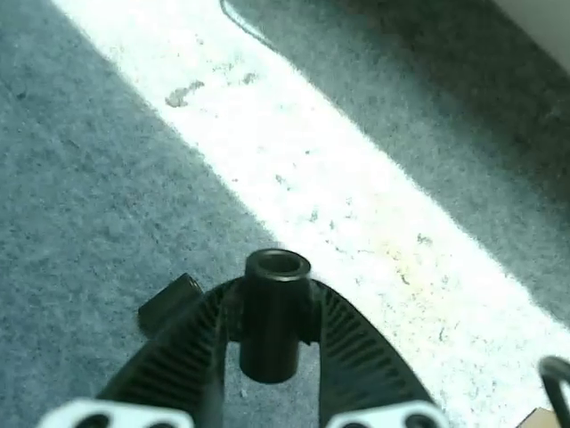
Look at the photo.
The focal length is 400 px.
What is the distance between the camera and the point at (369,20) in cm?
Estimated at 29.0 centimetres.
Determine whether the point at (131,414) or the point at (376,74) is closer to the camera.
It looks like the point at (131,414) is nearer.
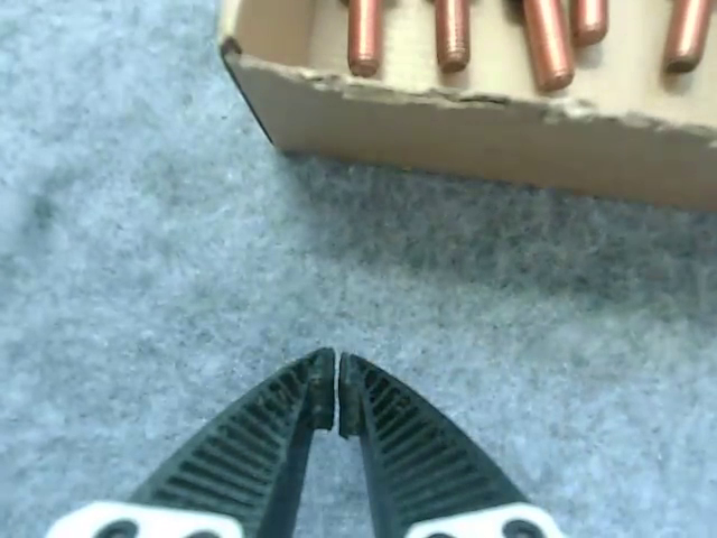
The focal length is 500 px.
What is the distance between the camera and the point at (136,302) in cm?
Estimated at 14.1 centimetres.
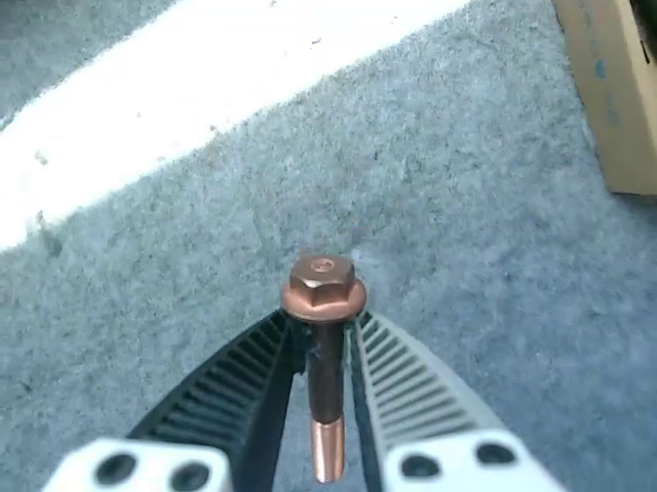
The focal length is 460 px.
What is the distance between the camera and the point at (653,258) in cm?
Estimated at 24.5 centimetres.
